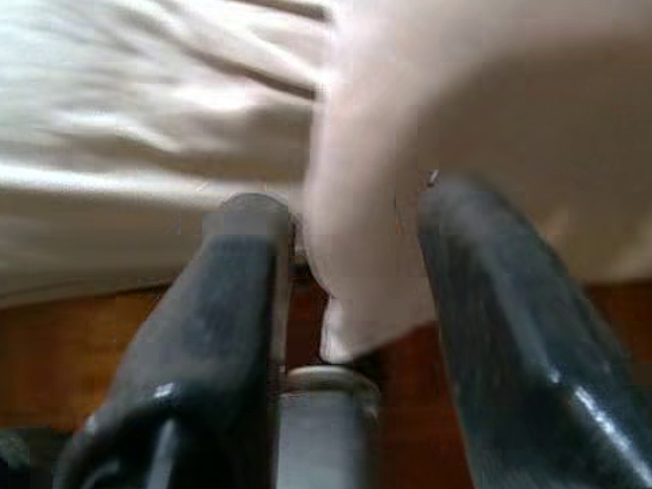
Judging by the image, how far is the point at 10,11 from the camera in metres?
0.25

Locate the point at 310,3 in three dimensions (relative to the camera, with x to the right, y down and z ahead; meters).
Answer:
(-0.006, -0.097, 0.221)

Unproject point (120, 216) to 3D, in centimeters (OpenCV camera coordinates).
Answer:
(-10.1, -1.4, 27.3)

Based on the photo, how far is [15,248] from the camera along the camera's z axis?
0.969 ft

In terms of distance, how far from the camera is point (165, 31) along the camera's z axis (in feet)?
0.77

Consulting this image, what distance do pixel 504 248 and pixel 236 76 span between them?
18.6 centimetres

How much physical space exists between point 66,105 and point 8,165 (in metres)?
0.04

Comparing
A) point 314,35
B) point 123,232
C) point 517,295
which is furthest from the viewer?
point 123,232

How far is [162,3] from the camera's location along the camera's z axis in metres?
0.23

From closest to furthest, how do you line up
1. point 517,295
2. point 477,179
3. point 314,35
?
point 517,295 → point 477,179 → point 314,35

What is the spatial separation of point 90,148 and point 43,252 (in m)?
0.08

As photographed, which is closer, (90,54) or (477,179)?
(477,179)

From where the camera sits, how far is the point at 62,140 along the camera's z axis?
25.4 cm

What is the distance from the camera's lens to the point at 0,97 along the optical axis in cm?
25.5

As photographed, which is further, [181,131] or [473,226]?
[181,131]

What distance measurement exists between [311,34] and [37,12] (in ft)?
0.42

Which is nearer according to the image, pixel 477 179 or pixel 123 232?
pixel 477 179

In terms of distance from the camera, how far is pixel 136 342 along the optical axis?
0.222ft

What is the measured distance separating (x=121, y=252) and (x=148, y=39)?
0.12 metres

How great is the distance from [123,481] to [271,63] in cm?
18.5

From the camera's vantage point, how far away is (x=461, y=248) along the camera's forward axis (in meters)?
0.07

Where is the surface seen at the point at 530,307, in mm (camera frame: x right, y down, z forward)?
(23, 7, 61)

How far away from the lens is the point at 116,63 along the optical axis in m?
0.24
